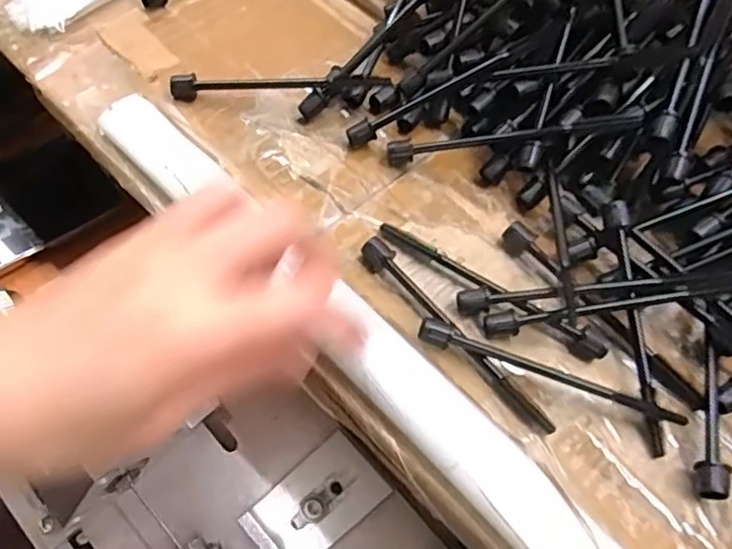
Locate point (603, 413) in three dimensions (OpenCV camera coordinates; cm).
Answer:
(8.8, 5.5, 26.2)

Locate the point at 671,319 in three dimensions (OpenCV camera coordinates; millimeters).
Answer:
(120, 21, 290)

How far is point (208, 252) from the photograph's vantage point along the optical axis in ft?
0.597

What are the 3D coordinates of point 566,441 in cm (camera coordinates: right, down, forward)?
(7.2, 6.4, 25.0)

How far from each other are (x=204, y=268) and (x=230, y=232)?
0.58 inches

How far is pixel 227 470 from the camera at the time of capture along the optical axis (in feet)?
0.971

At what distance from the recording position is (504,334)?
0.864ft

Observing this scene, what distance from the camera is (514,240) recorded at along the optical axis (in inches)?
11.25

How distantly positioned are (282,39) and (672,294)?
0.693 ft

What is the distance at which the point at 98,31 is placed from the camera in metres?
0.305

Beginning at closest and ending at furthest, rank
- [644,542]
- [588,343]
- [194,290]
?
[194,290] < [644,542] < [588,343]

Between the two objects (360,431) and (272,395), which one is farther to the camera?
(272,395)

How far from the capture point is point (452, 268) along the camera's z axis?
0.921ft

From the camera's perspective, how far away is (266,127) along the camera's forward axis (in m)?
0.298

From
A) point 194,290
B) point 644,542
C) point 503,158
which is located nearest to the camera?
point 194,290

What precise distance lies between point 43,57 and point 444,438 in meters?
0.254

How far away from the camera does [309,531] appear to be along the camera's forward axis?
11.29 inches

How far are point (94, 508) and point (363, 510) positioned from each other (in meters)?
0.134

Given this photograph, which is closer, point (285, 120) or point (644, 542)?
point (644, 542)

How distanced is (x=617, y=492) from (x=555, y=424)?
0.102ft

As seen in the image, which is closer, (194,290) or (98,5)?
(194,290)

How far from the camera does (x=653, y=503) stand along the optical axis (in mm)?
246

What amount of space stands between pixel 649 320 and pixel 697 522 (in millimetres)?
81
